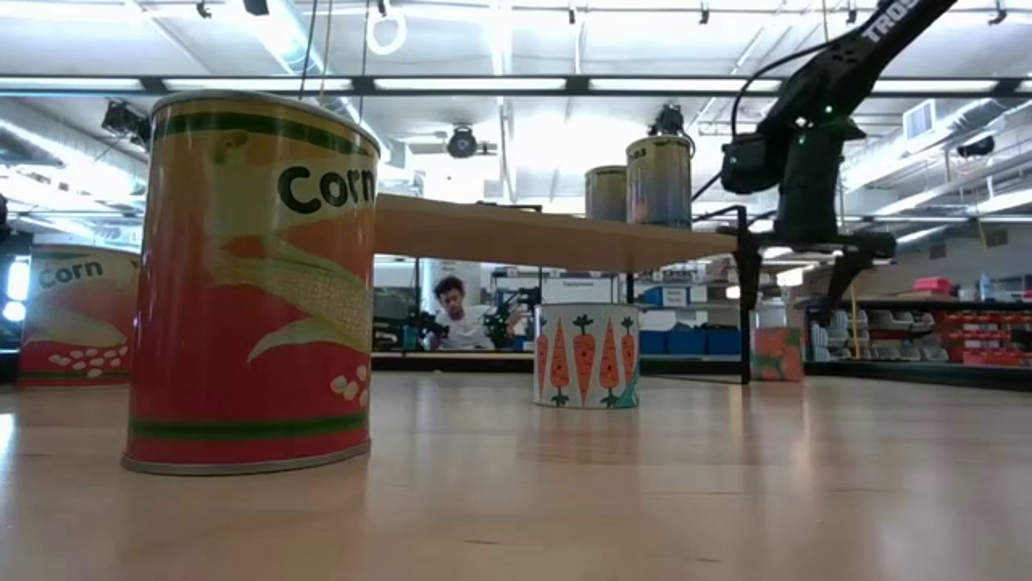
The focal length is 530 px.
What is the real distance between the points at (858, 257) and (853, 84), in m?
0.18
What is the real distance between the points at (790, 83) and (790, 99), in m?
0.02
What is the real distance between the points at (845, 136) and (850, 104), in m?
0.04
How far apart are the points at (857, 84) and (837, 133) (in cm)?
5.5
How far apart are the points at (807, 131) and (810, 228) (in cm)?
10.9
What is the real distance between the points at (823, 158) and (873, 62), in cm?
10.5
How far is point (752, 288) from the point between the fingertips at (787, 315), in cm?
4.9
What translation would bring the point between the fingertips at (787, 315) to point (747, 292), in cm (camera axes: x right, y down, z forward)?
-3.8, -2.6, 1.8
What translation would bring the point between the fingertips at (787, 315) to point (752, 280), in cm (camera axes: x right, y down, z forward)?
-3.2, -4.1, 2.0
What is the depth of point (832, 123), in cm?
56.8
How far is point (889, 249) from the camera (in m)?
0.52
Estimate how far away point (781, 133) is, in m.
0.62
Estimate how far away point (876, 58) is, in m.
0.55
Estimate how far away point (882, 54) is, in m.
0.54
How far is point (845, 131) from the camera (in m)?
0.56
